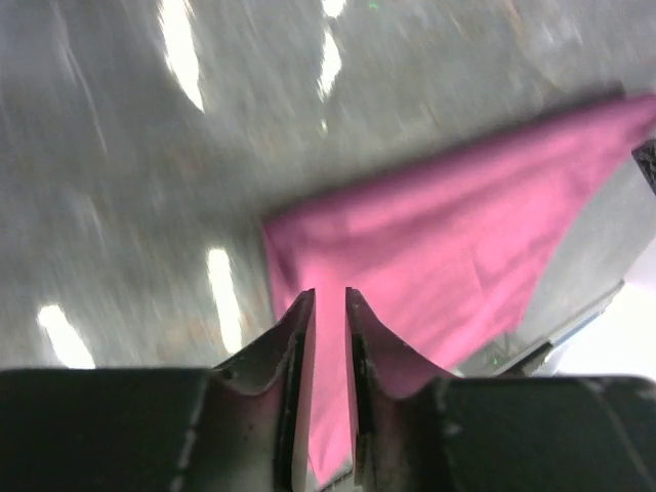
What's the camera's distance to the spot at 87,181? Answer in m.
Somewhere near 0.103 metres.
How far is the spot at 215,54 from where the picture was taken? Answer in m.
The depth is 0.102 metres.
Is the spot at 495,355 set back farther from the camera than the spot at 610,22? Yes or no?
yes
